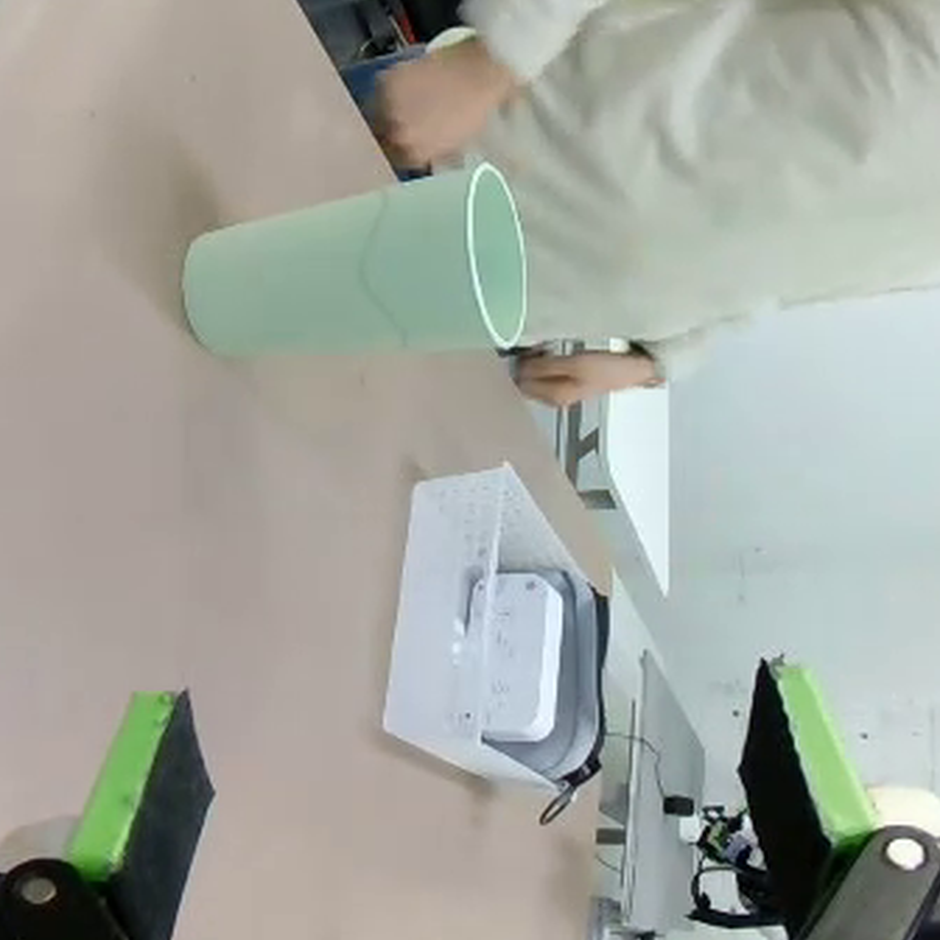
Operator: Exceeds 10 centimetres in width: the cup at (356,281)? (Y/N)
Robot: N
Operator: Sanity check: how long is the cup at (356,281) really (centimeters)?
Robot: Approx. 17.3 centimetres
